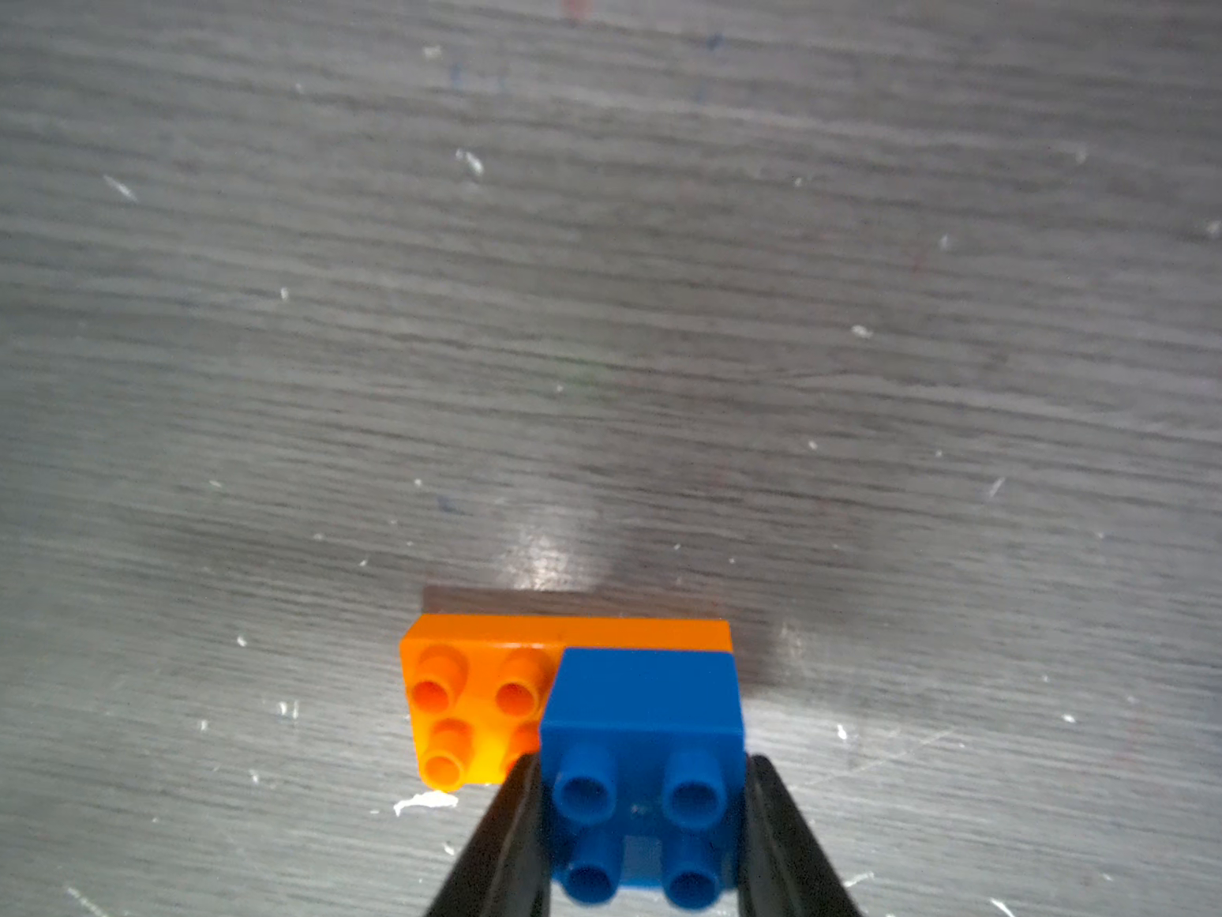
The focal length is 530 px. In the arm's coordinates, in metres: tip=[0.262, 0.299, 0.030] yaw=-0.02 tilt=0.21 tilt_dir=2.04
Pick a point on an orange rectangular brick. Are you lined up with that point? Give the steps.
Orange rectangular brick: at (474, 697)
Spot straight below the gripper: (666, 779)
Gap right in the image: about -0.036 m
Gap up in the image: about 0.010 m
Image right, in the arm's axes = (cos(yaw), sin(yaw)) = (cos(-0.02), sin(-0.02)) = (1.000, -0.020)
Image up, in the arm's axes = (-sin(yaw), cos(yaw)) = (0.020, 1.000)
Move = gap right * image right + gap up * image up = -0.036 * (1.000, -0.020) + 0.010 * (0.020, 1.000) = (-0.036, 0.011) m
Goal = tip + move = (0.262, 0.299) + (-0.036, 0.011) = (0.226, 0.310) m
Length of the move = sqrt((-0.036)^2 + 0.011^2) = 0.038 m
Lined up (within 0.02 m)? 0.038 >= 0.02, so no
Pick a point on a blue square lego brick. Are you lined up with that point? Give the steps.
Blue square lego brick: at (639, 712)
Spot straight below the gripper: (666, 779)
Gap right in the image: about -0.003 m
Gap up in the image: about 0.019 m
Image right, in the arm's axes = (cos(yaw), sin(yaw)) = (cos(-0.02), sin(-0.02)) = (1.000, -0.020)
Image up, in the arm's axes = (-sin(yaw), cos(yaw)) = (0.020, 1.000)
Move = gap right * image right + gap up * image up = -0.003 * (1.000, -0.020) + 0.019 * (0.020, 1.000) = (-0.003, 0.019) m
Goal = tip + move = (0.262, 0.299) + (-0.003, 0.019) = (0.259, 0.318) m
Length of the move = sqrt((-0.003)^2 + 0.019^2) = 0.019 m
Lined up (within 0.02 m)? 0.019 < 0.02, so yes
